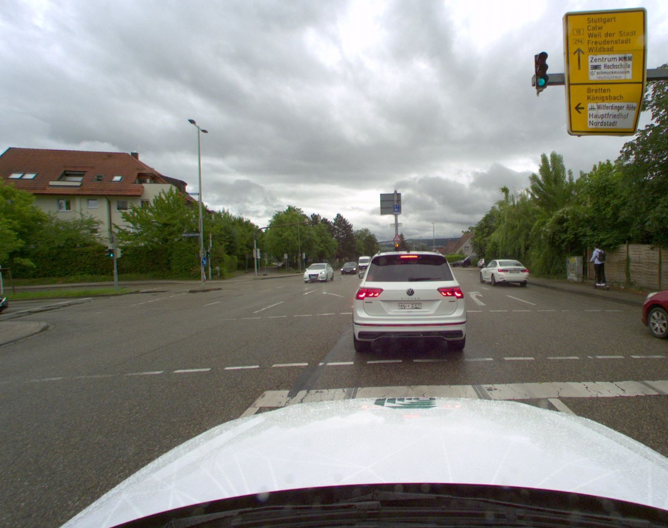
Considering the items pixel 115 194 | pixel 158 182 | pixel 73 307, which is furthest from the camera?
pixel 158 182

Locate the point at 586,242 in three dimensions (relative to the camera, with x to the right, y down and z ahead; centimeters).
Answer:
(1299, -105, 1716)

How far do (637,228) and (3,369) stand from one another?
1819 cm

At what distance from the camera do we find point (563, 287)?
16115mm

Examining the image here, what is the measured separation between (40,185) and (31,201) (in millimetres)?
4441

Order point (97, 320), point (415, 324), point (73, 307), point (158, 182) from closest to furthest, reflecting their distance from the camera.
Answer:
point (415, 324) → point (97, 320) → point (73, 307) → point (158, 182)

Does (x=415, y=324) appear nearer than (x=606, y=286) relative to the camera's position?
Yes

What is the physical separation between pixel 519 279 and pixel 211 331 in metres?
14.8

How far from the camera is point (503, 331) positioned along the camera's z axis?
7201 mm

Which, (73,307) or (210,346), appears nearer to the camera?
(210,346)

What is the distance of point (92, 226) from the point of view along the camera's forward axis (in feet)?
132

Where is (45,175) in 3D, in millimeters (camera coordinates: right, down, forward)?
(-29387, -9226, 45184)

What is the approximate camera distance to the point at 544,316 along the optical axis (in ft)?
28.7

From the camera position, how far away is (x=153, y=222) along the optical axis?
43.0 m

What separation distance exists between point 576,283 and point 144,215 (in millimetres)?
34363

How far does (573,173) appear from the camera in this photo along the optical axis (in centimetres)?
2078

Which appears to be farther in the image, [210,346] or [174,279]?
[174,279]

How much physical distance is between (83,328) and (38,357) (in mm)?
4183

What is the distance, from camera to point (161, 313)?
14306 millimetres

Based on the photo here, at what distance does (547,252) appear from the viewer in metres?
21.9

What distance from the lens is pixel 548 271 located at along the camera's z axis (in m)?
21.9

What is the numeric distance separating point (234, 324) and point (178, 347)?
252 cm

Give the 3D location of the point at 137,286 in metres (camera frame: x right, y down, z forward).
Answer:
(-15.10, 1.72, 33.15)
